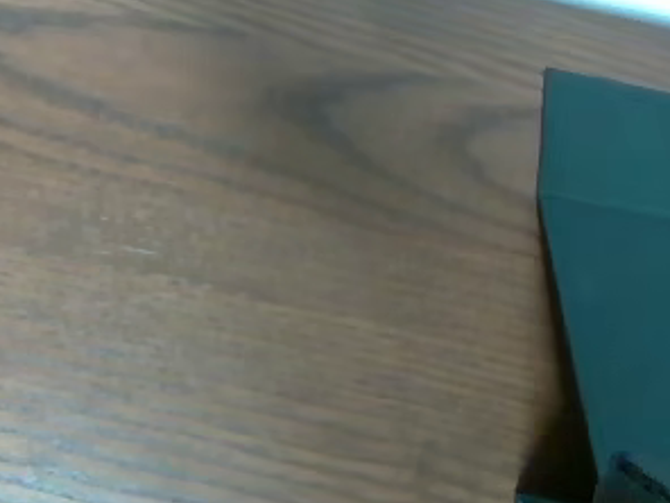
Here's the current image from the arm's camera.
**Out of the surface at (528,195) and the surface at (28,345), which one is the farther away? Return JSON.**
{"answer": "surface at (528,195)"}

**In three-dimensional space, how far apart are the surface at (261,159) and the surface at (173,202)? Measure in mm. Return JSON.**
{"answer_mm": 54}

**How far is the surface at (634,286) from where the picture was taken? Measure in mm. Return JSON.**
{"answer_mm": 407}

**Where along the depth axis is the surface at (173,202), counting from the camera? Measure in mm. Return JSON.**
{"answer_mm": 387}

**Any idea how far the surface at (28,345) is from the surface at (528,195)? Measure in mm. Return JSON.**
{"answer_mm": 286}

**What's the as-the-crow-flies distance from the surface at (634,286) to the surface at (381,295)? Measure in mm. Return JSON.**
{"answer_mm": 133}

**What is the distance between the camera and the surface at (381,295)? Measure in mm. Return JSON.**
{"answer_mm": 404}

